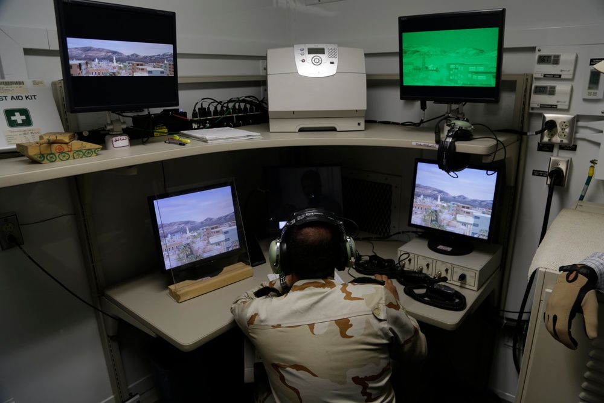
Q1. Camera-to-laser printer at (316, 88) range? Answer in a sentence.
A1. I'd estimate 2.17 metres.

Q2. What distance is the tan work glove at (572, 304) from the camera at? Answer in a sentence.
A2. The camera is 1.44 metres from the tan work glove at (572, 304).

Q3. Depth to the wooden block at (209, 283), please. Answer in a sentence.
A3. The depth is 2.02 metres.

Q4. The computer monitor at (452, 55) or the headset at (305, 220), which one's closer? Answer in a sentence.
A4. It looks like the headset is nearer.

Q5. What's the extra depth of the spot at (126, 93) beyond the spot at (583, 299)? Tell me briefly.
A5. Looks like 0.40 metres.

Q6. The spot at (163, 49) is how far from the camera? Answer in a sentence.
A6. The camera is 1.86 metres from the spot at (163, 49).

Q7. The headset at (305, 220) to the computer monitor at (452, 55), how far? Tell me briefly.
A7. roughly 0.83 metres

